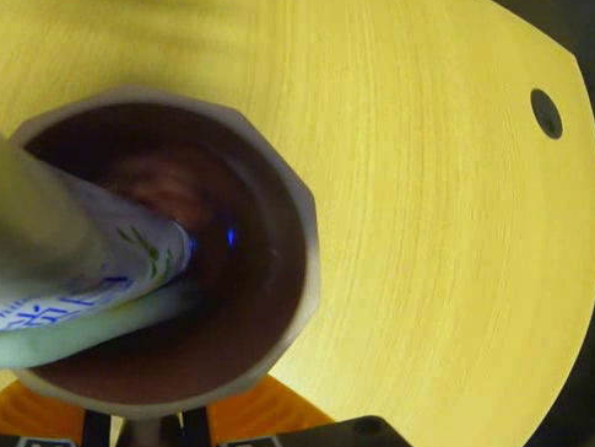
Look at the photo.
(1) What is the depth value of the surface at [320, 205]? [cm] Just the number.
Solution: 22.9
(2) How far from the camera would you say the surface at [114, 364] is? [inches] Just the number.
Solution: 3.5
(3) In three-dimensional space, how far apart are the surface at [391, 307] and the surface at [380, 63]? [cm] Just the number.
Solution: 18.5
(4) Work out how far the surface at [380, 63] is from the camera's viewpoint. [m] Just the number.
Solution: 0.265
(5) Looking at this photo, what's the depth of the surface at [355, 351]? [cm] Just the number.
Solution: 22.7
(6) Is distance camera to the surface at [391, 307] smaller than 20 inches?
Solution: yes
